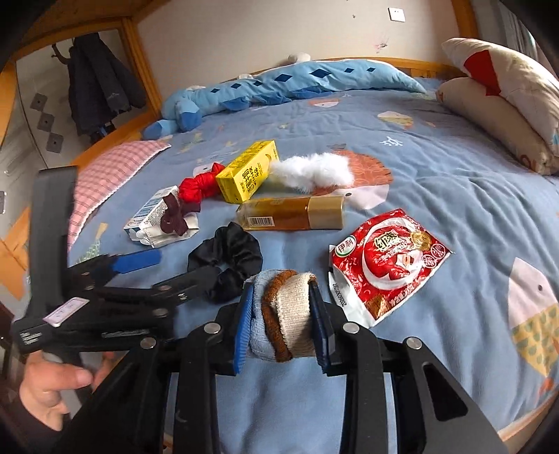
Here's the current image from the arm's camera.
Q: Tell me: the blue bedspread @ x=436, y=195 or the spot at pixel x=168, y=356, which is nearer the camera?
A: I'd say the spot at pixel x=168, y=356.
Q: From the camera's point of view, is the long blue plush @ x=279, y=83 more than 52in away? (yes/no)
A: no
Q: what is distance of the spot at pixel x=251, y=298 to the camera
(Unit: inches)
A: Estimated at 4.2in.
Q: Next, the distance between the long blue plush @ x=279, y=83 and the red snack wrapper @ x=388, y=258. (Unit: inches)
A: I get 38.6in.
Q: Can you tell me whether the spot at pixel x=252, y=371 or the spot at pixel x=151, y=218 is closer to the camera?
A: Going with the spot at pixel x=252, y=371.
